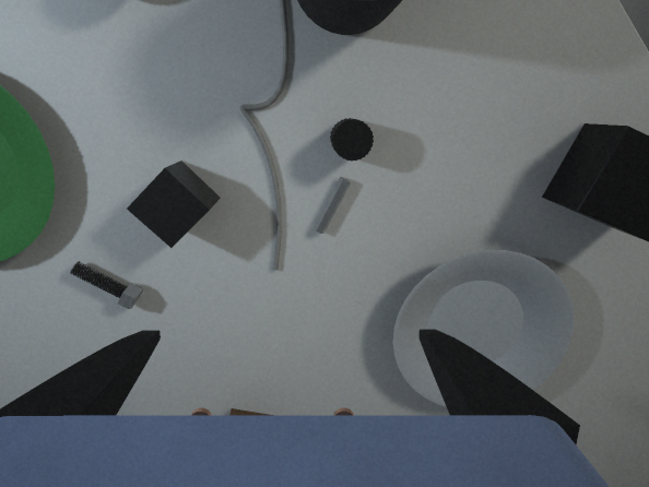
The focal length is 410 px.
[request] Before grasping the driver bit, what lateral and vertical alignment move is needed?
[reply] Jog 1.0 in to the right and 0.8 in up.
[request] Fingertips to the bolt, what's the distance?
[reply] My estimate: 8.6 in.
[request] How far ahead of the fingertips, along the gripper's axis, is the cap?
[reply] I'd say 5.5 in.
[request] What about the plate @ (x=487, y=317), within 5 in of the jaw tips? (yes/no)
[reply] No
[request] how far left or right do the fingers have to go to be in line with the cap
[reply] For the cap: 1.4 in to the right.
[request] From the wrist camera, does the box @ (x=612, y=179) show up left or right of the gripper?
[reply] Right, judging by the image.
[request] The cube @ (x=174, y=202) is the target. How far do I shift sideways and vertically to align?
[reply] Slide 3.3 in to the left and 1.2 in up.
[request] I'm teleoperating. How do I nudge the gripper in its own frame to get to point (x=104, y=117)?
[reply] 5.6 in to the left, 3.4 in up and 6.4 in forward to get there.
